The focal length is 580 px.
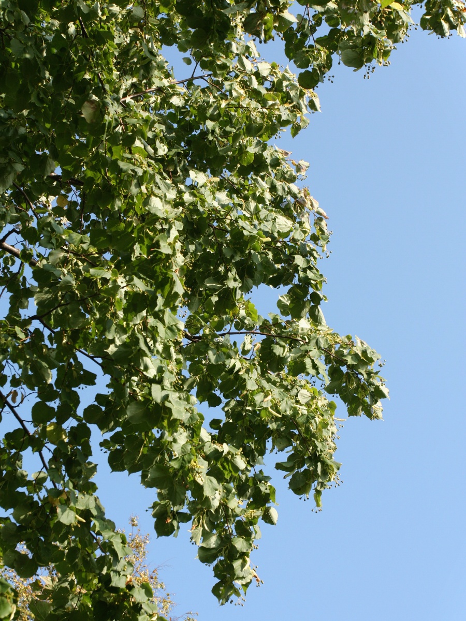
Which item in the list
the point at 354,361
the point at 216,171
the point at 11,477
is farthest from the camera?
the point at 216,171

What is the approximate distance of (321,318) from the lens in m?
5.10

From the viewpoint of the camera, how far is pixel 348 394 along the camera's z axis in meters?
5.10

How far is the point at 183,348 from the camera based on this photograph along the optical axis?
5.41m

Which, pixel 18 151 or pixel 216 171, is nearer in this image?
pixel 18 151

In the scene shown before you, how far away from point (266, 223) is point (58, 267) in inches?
69.7

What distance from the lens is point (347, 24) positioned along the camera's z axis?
13.9ft

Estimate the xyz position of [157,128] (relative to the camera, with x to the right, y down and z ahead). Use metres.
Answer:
(-0.73, -1.75, 5.54)

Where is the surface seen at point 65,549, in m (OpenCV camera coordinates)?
(-1.08, 1.54, 3.72)

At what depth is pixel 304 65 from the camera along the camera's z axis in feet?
16.0

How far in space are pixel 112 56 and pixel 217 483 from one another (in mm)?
3575

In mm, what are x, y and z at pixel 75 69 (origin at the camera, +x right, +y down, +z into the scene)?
(-1117, -1712, 4098)

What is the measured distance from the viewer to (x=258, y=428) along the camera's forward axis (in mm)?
5145

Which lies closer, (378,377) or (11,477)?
(11,477)

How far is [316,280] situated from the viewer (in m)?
4.96

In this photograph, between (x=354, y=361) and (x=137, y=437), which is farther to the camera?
(x=354, y=361)

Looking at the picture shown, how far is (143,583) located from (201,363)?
208cm

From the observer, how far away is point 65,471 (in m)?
3.92

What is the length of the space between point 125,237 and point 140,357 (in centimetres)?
80

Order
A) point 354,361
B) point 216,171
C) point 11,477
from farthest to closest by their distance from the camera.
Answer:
point 216,171 > point 354,361 > point 11,477

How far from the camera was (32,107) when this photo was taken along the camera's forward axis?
436 centimetres

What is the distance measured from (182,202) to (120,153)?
2.60ft

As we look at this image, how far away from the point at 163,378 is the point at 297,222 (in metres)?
3.08
